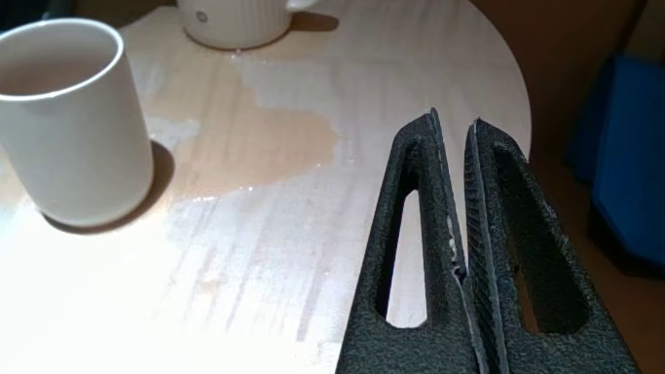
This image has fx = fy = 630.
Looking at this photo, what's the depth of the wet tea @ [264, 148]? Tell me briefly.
Looking through the camera, the wet tea @ [264, 148] is about 429 mm away.
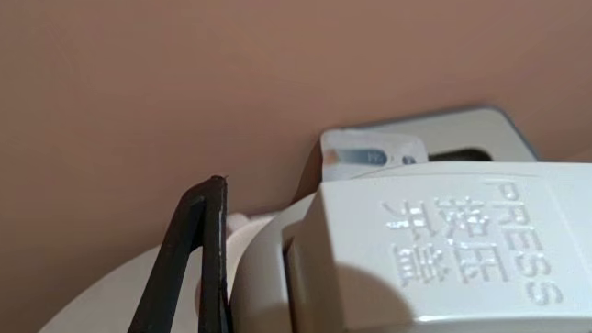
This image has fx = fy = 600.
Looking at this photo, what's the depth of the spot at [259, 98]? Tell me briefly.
Looking through the camera, the spot at [259, 98] is about 477 mm away.
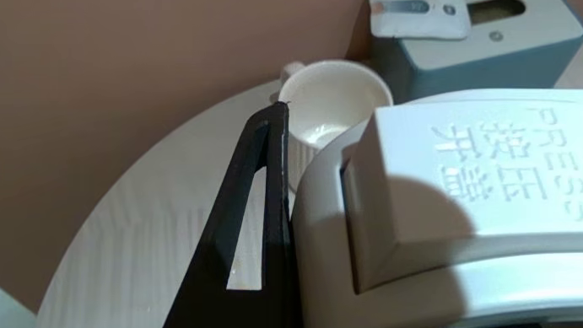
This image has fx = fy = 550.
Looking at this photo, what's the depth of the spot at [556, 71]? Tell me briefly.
Looking through the camera, the spot at [556, 71] is about 526 mm away.
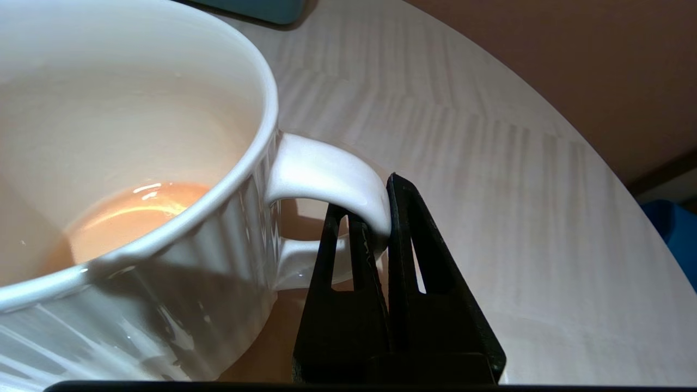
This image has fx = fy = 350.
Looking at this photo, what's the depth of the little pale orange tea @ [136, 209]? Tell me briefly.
Looking through the camera, the little pale orange tea @ [136, 209] is about 149 mm away.
